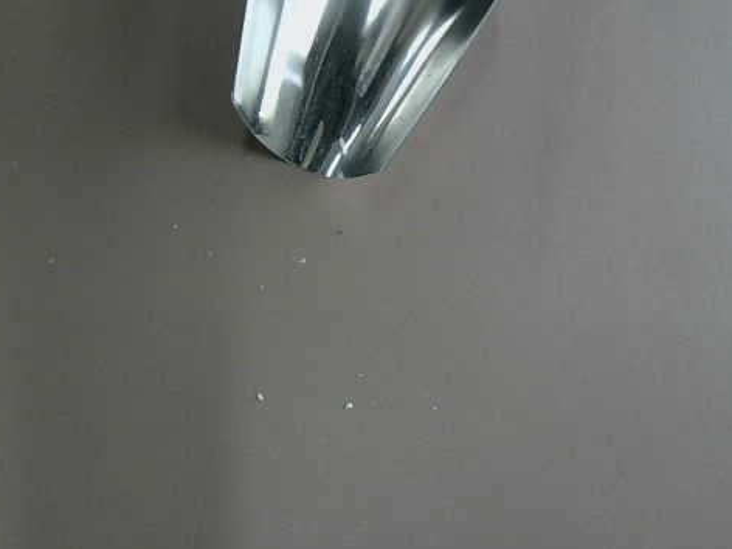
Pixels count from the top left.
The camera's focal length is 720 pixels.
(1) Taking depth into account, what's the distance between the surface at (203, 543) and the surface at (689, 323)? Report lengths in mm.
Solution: 240
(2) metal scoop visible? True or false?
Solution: True
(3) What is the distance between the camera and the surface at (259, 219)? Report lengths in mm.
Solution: 316
